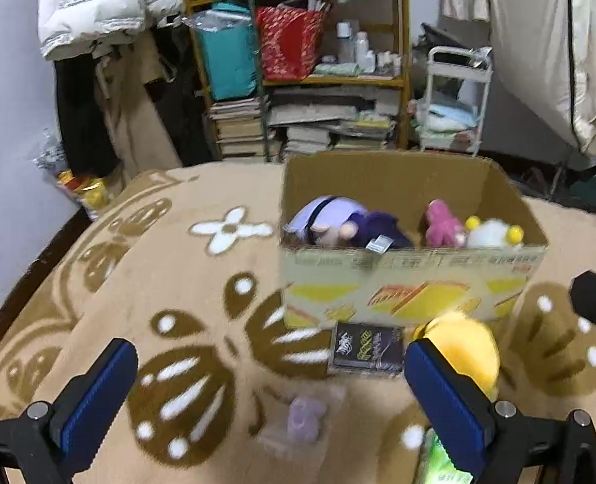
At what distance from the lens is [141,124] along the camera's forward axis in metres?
0.962

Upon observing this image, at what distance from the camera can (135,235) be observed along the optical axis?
0.432 m

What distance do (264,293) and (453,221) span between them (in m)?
0.232

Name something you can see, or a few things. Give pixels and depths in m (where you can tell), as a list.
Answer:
- green packet [438,481]: 0.170 m
- yellow beak [490,232]: 0.246 m
- pink plush [441,225]: 0.331 m
- small clear bag [298,421]
- open cardboard box [404,289]: 0.253 m
- shelf [345,81]: 0.932 m

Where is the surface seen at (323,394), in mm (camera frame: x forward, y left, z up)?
(256, -24, -133)

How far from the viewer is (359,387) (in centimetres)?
25.8

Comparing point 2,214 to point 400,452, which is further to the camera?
point 2,214

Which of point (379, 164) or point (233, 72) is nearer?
point (379, 164)

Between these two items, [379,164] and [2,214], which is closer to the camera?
[379,164]

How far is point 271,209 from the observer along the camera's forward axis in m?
0.438

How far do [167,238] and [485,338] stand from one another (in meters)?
0.390

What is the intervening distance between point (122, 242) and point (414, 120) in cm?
90.1

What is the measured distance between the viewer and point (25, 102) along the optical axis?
0.733 meters

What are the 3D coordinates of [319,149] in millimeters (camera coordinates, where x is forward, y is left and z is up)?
(1123, -81, 336)

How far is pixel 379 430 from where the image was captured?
0.746 feet

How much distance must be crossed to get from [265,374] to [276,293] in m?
0.090

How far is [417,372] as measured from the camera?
10.0cm

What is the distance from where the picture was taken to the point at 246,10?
2.551 ft
